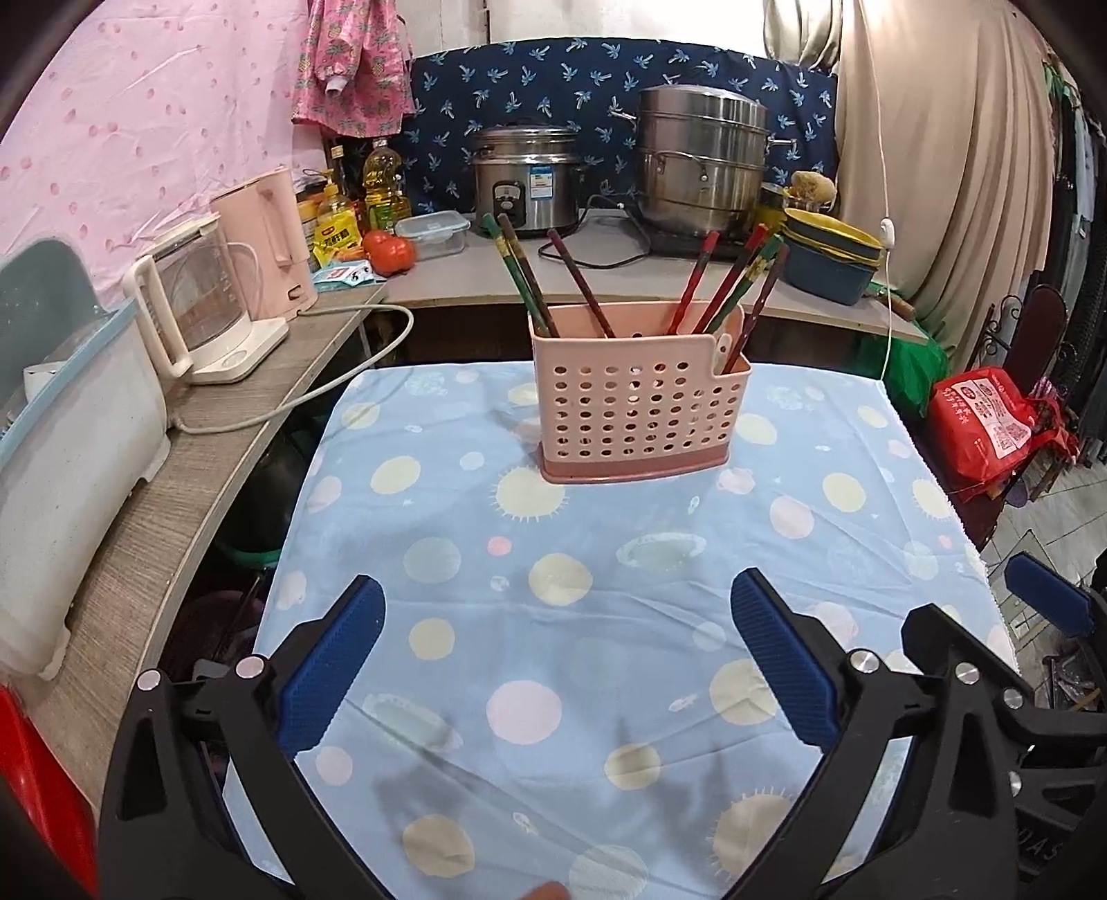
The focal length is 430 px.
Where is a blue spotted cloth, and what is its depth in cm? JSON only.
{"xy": [559, 704], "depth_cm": 24.3}
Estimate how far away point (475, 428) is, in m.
0.45
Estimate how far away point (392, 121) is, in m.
0.79
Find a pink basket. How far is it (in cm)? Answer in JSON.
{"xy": [628, 408], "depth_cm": 33.5}
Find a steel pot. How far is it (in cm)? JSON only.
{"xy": [705, 142], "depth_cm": 60.4}
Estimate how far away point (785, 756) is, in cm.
19.6
